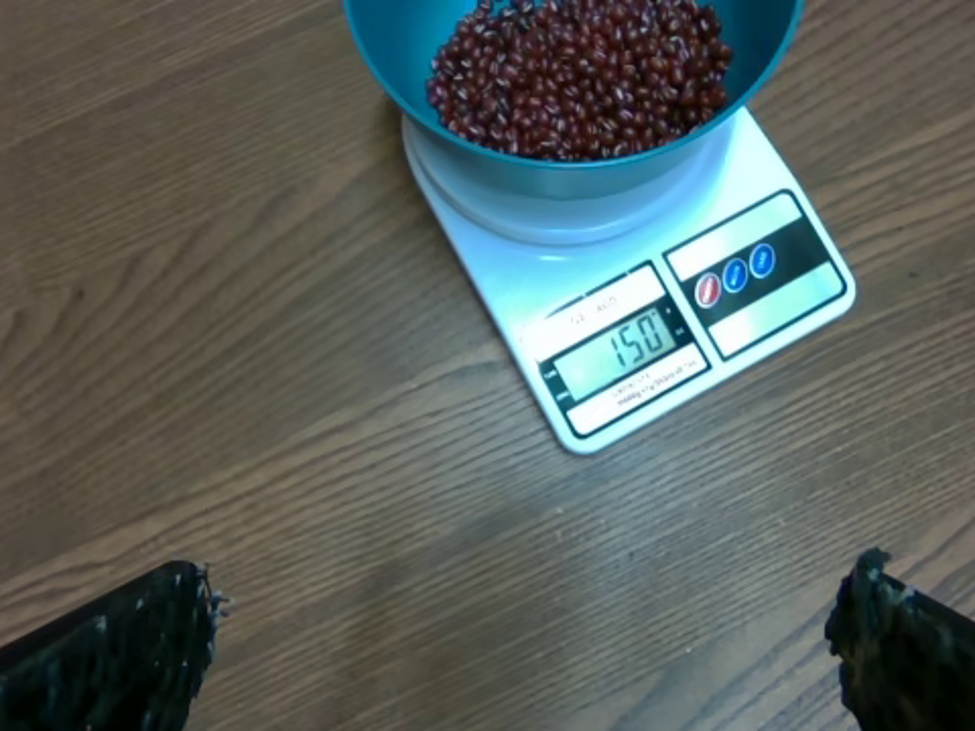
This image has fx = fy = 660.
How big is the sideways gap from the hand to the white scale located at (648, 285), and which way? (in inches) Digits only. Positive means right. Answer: 2.0
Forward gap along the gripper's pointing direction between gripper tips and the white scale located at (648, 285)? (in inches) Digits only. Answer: 8.3
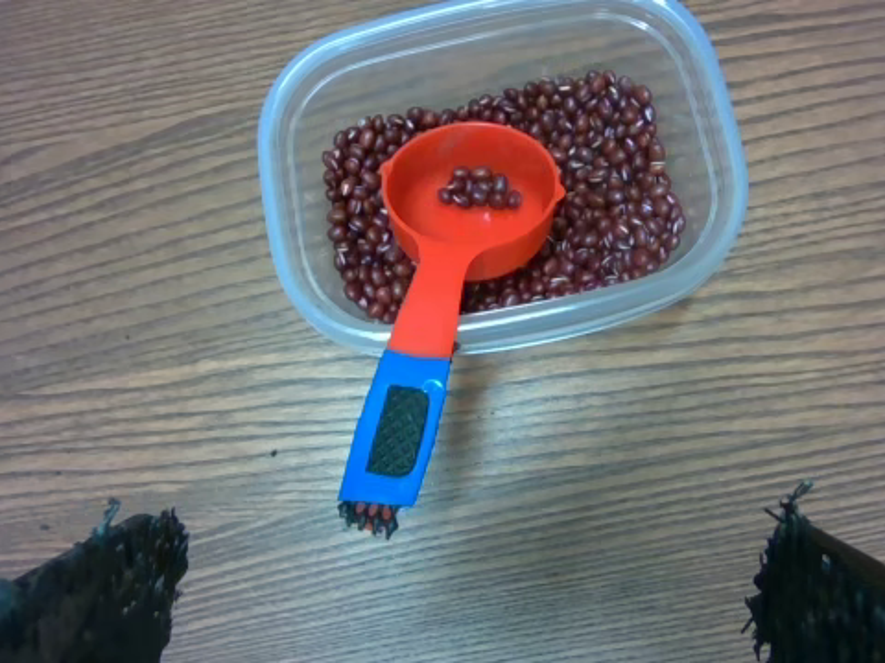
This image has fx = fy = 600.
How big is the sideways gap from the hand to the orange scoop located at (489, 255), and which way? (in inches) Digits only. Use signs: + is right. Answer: 0.1
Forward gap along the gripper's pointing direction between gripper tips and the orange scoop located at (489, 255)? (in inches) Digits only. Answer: 4.8
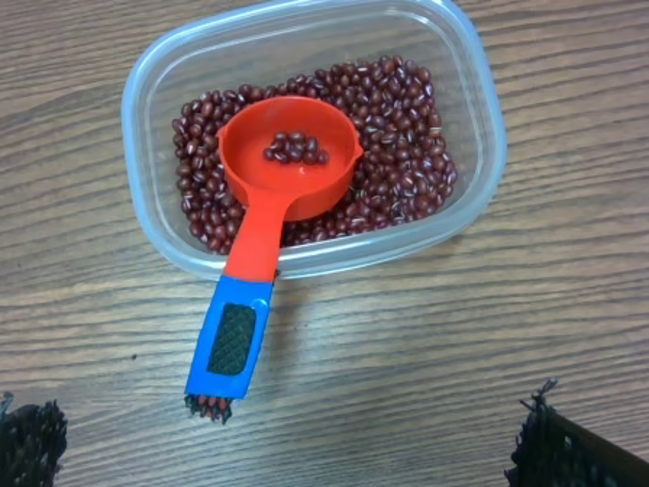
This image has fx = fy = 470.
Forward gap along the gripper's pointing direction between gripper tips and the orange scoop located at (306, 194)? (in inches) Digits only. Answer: 4.8
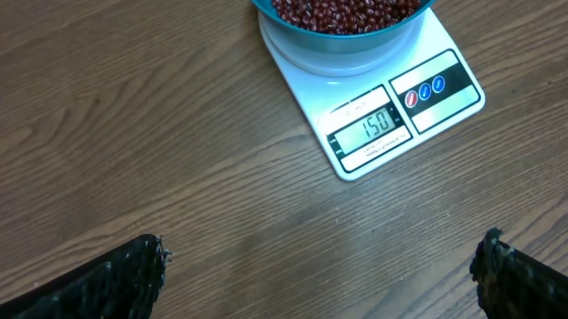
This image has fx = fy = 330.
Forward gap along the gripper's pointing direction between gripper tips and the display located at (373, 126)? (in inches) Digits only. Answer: 7.7
